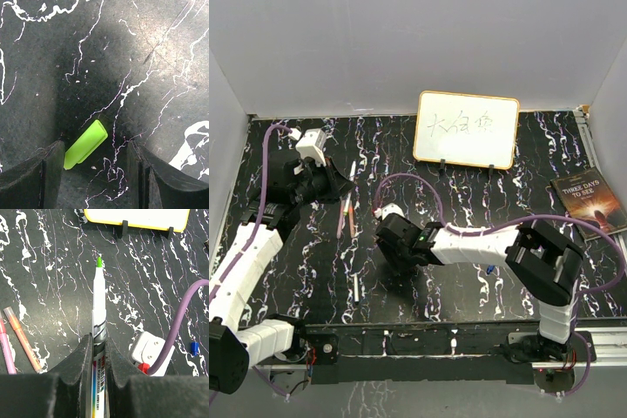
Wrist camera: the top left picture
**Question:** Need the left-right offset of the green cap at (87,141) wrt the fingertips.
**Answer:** left: 0.5 cm

